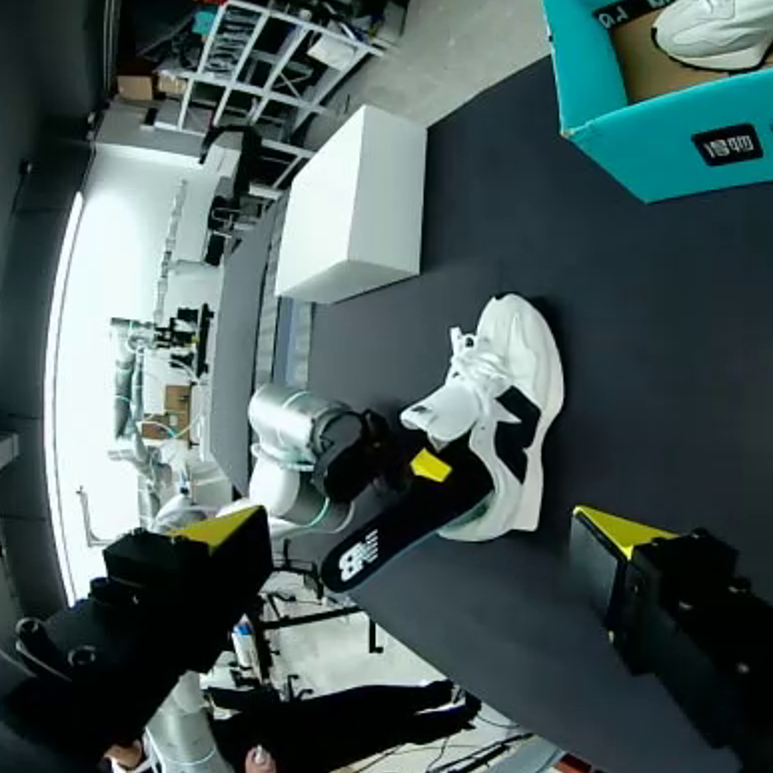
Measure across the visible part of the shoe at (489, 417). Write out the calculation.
Physical size ~ 14.7 cm
Edges: (419, 403), (546, 429)
Size in the image = sqrt((546 - 419)**2 + (429 - 403)**2) = 130 px
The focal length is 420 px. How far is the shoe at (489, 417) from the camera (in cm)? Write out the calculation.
Distance = focal length * physical size / size in the image = 420 * 14.7 / 130 = 47.5 cm
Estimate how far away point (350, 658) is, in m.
2.458
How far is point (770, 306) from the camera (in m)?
0.275
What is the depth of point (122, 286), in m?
3.750
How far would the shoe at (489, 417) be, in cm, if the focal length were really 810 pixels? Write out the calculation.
Distance = focal length * physical size / size in the image = 810 * 14.7 / 130 = 91.6 cm
